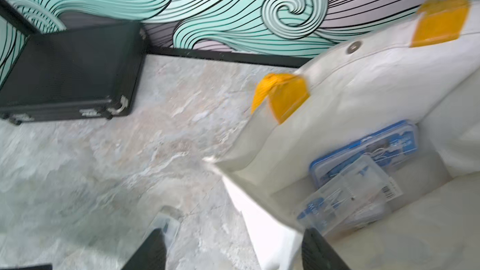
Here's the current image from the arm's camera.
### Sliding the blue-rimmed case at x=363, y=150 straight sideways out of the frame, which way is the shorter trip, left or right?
Right.

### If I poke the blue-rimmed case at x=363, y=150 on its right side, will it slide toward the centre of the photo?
Yes.

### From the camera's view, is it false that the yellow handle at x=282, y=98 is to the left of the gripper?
Yes.

